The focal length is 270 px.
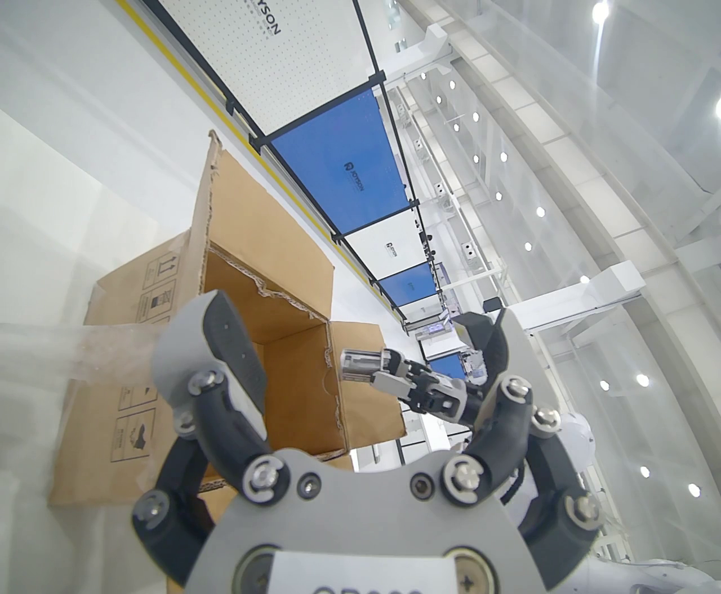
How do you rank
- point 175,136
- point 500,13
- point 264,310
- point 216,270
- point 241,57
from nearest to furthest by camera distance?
point 216,270 < point 264,310 < point 175,136 < point 241,57 < point 500,13

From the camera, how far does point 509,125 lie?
5837 millimetres

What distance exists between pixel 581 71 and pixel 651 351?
5.11 meters

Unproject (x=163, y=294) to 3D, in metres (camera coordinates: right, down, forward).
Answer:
(-0.187, -0.002, 0.241)

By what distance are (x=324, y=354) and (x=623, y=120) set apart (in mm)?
6124

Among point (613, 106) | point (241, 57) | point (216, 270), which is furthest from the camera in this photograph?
point (613, 106)

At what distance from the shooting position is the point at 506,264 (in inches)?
258.72

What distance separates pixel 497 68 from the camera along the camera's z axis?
5.62 meters

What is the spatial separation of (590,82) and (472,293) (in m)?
4.53

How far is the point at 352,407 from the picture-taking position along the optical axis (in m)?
0.49

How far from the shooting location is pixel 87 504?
0.19 meters

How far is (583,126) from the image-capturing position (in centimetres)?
461.7

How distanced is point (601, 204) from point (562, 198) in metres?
0.79

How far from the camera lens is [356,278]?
3.82m

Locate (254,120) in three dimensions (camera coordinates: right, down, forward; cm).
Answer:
(-86.0, -135.5, 200.4)

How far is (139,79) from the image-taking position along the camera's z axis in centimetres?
121.3

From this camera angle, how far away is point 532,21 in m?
4.48

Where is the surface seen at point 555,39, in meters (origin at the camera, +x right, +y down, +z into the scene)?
(3.323, -4.556, 4.269)

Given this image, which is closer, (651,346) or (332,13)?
(332,13)

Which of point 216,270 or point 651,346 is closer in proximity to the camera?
point 216,270

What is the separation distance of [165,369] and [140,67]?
1975 mm

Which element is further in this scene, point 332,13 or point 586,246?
point 586,246

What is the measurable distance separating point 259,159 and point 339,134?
0.70 meters
